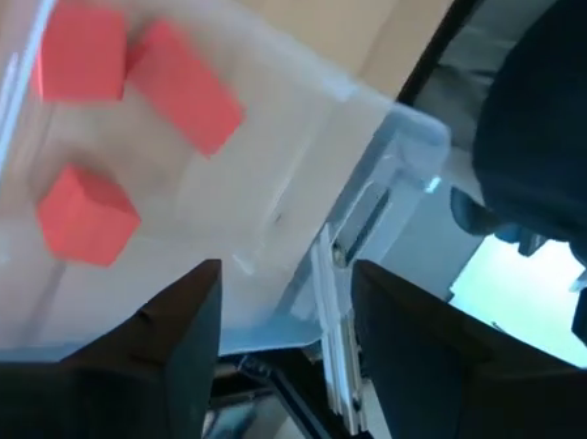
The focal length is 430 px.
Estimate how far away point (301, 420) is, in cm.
30.9
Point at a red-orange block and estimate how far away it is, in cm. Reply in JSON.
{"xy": [97, 34], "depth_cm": 15.6}
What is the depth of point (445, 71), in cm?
31.5
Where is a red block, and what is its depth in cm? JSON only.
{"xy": [88, 216], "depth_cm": 17.5}
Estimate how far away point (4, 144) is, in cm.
17.7
